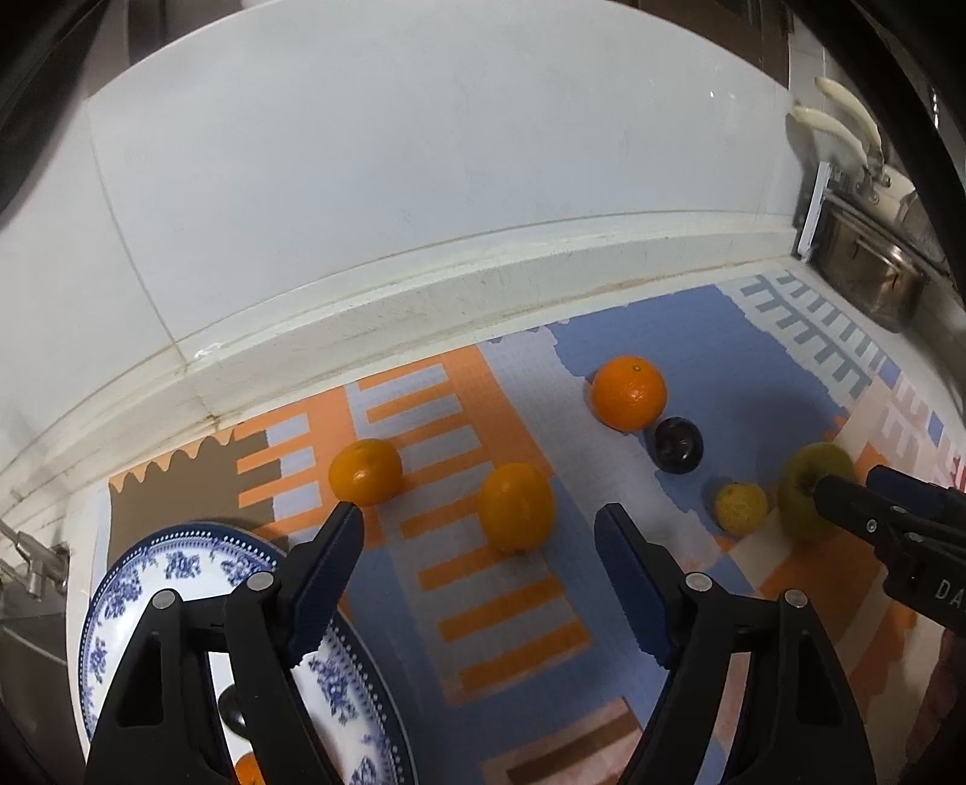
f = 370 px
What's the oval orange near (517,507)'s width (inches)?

1.2 inches

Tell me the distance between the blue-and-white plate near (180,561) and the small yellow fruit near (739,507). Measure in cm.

27.1 centimetres

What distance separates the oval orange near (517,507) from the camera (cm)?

13.6 centimetres

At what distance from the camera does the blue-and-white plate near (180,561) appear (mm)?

133 millimetres

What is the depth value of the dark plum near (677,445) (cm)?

15.5 centimetres

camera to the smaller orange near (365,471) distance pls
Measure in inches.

6.1 inches

